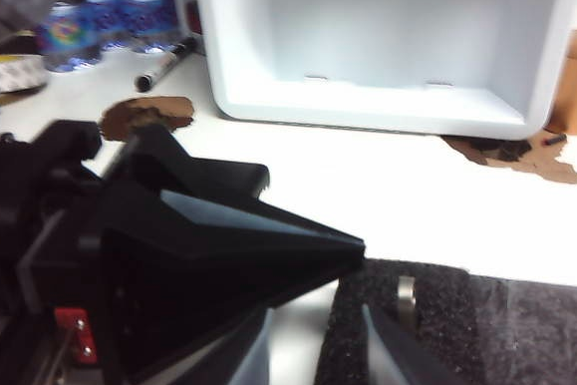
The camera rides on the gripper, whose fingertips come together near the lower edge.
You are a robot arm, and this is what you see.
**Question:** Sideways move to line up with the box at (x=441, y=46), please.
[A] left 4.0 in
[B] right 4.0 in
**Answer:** B

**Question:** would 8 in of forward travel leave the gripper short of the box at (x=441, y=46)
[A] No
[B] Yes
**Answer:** B

